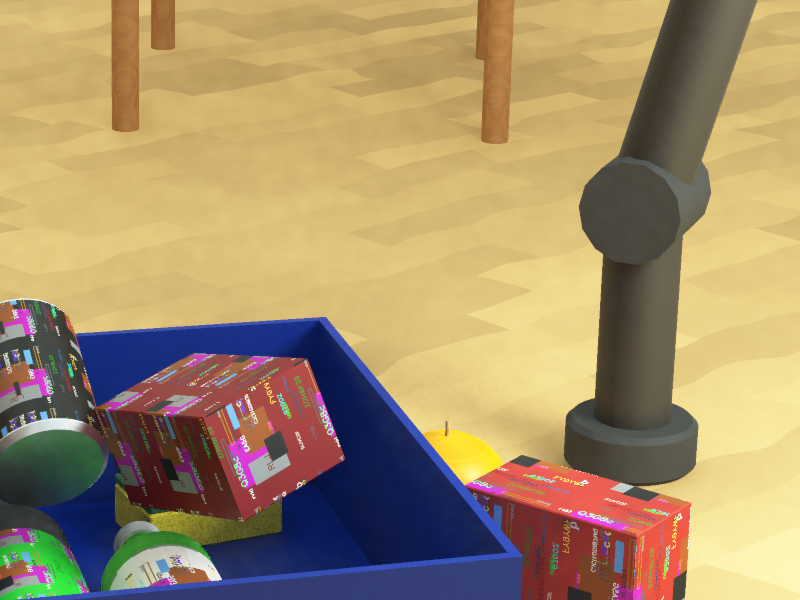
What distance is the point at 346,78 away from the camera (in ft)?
9.440

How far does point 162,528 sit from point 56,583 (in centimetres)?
21.8

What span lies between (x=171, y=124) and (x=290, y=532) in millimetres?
1068

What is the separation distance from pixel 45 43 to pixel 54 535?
63.03 inches

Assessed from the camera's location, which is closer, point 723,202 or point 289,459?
point 289,459

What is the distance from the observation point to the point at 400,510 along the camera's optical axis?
5.057 ft

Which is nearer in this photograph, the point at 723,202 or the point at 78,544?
the point at 78,544

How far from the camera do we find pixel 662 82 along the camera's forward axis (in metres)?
1.683

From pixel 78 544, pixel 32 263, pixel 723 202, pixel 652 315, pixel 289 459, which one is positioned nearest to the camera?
pixel 289 459

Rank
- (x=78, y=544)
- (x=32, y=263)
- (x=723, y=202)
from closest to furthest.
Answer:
(x=78, y=544), (x=32, y=263), (x=723, y=202)

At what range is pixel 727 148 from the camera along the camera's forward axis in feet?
8.640

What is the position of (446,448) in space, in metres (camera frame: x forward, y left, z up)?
(1.614, -0.029, -0.094)

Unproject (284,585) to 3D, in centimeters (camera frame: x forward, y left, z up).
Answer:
(131.1, 5.9, -14.6)

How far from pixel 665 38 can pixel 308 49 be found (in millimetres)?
1366

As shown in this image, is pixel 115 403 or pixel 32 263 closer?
pixel 115 403

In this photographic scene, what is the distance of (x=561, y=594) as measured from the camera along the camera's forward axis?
1510 mm

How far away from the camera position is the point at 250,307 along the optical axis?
2.100 meters

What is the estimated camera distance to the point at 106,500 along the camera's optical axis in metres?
1.697

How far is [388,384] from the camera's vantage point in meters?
1.936

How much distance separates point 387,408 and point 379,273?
64.8cm

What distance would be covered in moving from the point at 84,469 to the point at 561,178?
1081 mm

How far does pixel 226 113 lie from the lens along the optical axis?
2.710m

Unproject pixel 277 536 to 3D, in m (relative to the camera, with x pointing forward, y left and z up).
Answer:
(1.651, 0.079, -0.152)
